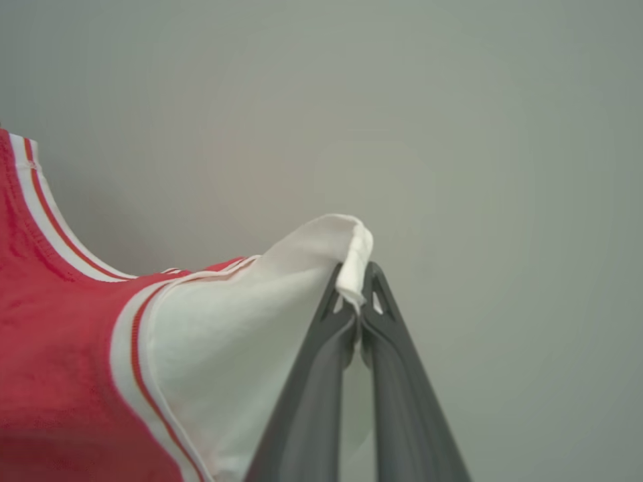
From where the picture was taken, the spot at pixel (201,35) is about 28.4 centimetres away.
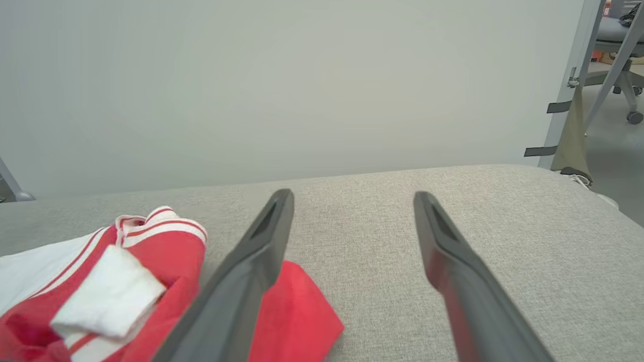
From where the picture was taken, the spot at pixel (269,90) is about 55.8 centimetres away.
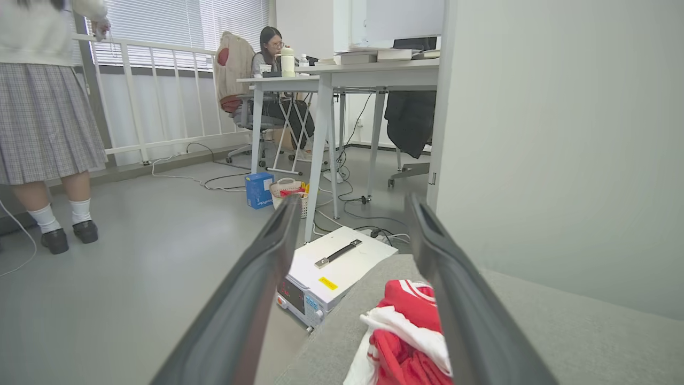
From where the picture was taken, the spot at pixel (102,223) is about 150.6 centimetres away.
